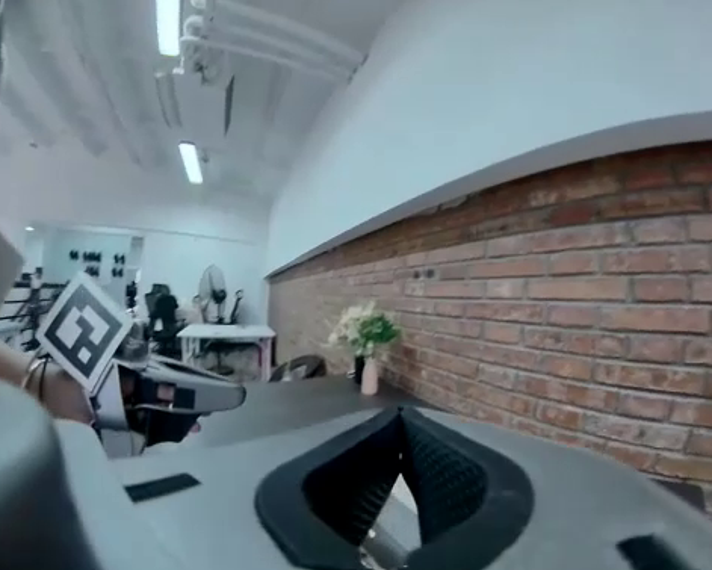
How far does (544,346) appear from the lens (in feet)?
1.333

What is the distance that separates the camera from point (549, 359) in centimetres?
39.2

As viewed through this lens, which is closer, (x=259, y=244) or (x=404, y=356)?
(x=404, y=356)

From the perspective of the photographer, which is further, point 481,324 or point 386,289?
point 386,289

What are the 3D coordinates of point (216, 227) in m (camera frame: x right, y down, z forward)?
(-2.880, -1.175, 4.457)

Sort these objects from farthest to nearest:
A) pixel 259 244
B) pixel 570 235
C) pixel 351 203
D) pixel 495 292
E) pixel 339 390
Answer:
pixel 259 244, pixel 351 203, pixel 339 390, pixel 495 292, pixel 570 235

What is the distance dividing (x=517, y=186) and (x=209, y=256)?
5.178 metres

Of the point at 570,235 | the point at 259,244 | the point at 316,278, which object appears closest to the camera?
the point at 570,235

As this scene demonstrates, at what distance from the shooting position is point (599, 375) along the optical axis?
287mm

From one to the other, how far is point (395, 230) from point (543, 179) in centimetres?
62.8

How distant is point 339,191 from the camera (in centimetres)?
128.1

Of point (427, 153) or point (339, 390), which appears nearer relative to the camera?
point (427, 153)

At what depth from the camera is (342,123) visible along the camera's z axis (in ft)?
4.739

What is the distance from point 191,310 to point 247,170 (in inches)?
100.25

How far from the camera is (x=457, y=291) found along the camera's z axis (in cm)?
66.1

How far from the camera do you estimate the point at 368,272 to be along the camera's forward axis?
1167 millimetres

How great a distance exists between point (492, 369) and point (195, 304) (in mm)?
4632

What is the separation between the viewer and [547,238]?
16.64 inches

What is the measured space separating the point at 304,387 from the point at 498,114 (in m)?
1.060

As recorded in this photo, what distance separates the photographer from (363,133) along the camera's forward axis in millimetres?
1093

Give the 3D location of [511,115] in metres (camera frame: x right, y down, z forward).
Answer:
(0.341, -0.405, 0.385)

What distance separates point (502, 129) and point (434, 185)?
24.0cm

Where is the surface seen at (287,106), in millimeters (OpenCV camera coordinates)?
(-822, -1963, 2206)
